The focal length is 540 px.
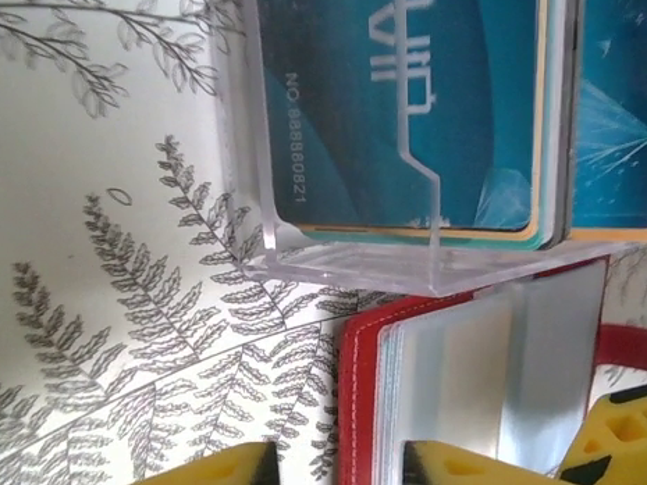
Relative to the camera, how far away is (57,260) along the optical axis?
105 mm

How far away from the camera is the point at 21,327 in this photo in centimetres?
10.3

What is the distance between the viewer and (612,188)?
122mm

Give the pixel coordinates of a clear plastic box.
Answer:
(354, 266)

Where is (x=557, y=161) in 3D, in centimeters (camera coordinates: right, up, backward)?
(4.4, 1.5, -10.2)

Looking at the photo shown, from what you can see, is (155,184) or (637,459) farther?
(637,459)

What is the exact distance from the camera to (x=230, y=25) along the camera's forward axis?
0.120m

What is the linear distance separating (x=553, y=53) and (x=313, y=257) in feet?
0.236

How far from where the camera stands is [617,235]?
0.124 metres

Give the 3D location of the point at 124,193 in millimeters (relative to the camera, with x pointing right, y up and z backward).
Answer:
(-40, 10, -111)

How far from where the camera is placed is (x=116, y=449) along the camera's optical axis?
0.117m

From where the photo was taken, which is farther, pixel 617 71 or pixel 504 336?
pixel 504 336

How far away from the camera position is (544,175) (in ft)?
0.334

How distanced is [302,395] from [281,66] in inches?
3.38

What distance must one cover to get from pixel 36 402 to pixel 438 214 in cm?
8.9

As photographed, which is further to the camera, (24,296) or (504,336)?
(504,336)

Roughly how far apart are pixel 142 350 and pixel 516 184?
8.6 cm

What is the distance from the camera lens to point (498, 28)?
0.098 m
